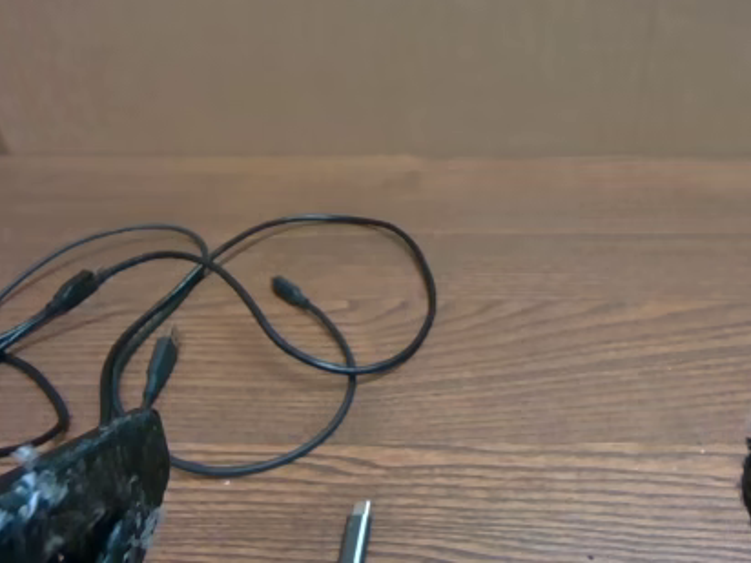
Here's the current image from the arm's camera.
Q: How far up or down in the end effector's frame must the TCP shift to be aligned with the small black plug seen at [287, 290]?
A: down: 13.6 cm
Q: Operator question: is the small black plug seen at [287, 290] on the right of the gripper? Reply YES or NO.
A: NO
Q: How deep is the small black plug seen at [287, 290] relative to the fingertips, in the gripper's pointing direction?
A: 27.2 cm
